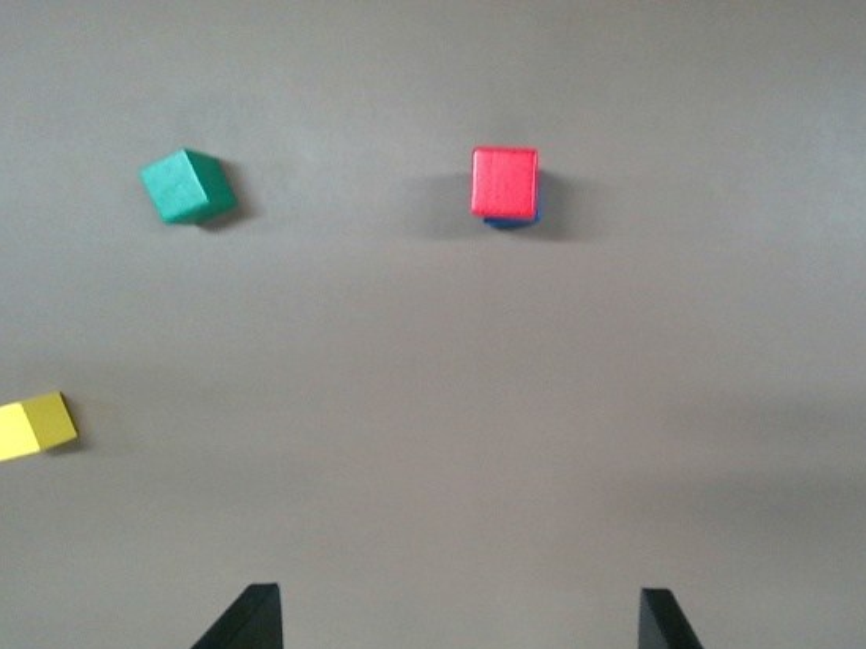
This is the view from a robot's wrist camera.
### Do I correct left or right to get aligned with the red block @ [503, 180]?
right

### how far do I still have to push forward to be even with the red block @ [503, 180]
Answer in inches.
approximately 12.4 in

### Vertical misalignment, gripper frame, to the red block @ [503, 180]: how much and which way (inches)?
6.9 in up

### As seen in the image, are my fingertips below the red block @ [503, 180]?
yes

